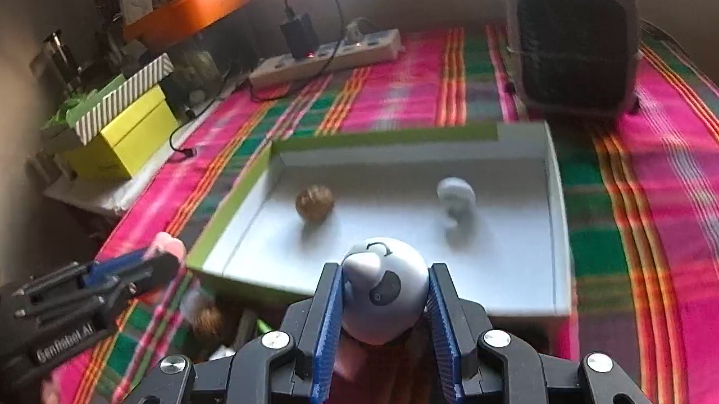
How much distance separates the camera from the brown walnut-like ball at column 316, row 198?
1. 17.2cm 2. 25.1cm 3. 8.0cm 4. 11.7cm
2
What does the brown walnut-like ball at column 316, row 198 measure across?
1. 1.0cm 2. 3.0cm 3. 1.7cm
2
